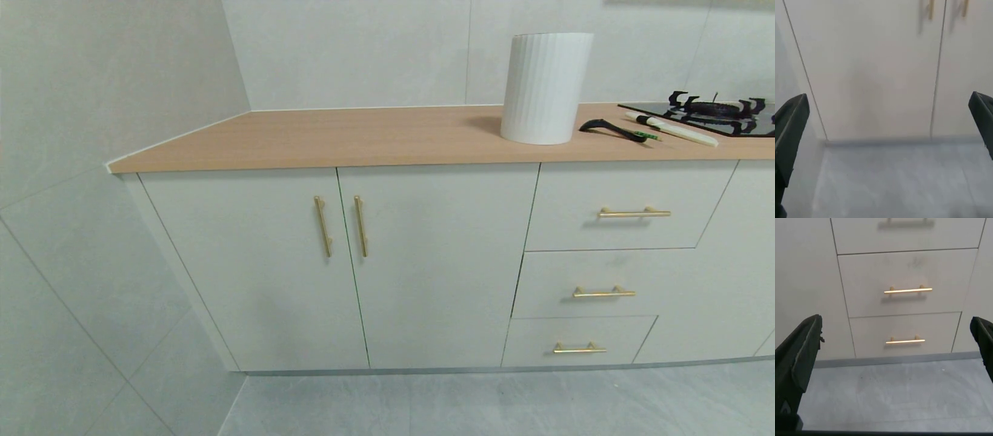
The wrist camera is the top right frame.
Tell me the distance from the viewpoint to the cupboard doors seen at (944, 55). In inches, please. 23.8
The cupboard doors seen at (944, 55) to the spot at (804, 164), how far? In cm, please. 56.0
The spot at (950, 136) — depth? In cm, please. 81.7
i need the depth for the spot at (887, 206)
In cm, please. 75.0
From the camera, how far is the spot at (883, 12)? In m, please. 0.527
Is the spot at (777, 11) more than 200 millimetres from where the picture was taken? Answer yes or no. yes
